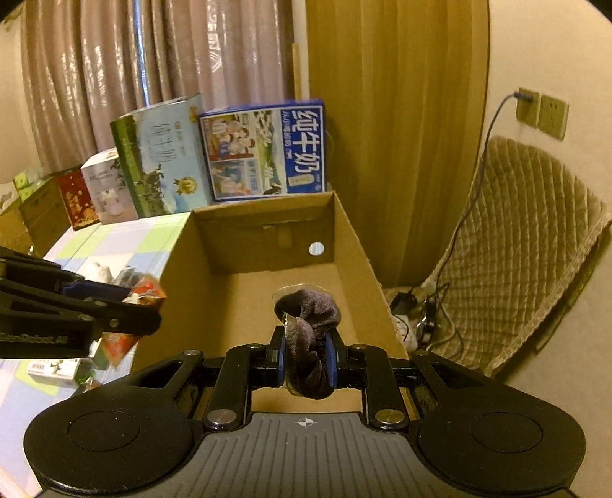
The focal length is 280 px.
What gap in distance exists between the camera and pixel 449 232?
34.55 inches

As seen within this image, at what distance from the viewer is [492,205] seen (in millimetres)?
595

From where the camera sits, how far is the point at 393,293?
84.0cm

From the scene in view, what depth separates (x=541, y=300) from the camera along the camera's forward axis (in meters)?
0.417

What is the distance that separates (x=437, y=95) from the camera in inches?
23.59

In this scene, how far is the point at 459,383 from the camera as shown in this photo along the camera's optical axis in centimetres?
7.0

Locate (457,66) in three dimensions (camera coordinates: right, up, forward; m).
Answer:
(0.402, 0.521, 0.539)

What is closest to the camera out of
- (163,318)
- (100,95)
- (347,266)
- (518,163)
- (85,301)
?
(85,301)

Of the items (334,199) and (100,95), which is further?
(100,95)

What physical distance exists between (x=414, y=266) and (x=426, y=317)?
0.326m

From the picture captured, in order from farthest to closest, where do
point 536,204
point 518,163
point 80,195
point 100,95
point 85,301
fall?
point 100,95 → point 80,195 → point 518,163 → point 536,204 → point 85,301

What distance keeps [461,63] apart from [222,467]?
0.865m

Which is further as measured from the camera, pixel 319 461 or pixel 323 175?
pixel 323 175

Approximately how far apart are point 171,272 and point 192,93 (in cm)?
136.6

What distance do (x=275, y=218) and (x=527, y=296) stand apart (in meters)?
0.526

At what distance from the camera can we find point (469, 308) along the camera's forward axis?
2.253 ft

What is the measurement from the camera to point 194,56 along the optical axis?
1.106 m

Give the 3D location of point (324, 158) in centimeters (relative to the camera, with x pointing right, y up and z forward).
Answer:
(4.5, 23.4, 60.3)

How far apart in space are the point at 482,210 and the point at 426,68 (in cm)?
39.6

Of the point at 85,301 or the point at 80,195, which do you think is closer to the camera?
the point at 85,301

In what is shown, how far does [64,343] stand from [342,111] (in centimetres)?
70.6

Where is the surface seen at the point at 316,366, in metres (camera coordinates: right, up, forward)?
(0.005, -0.043, 0.118)

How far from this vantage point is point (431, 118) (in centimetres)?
64.1
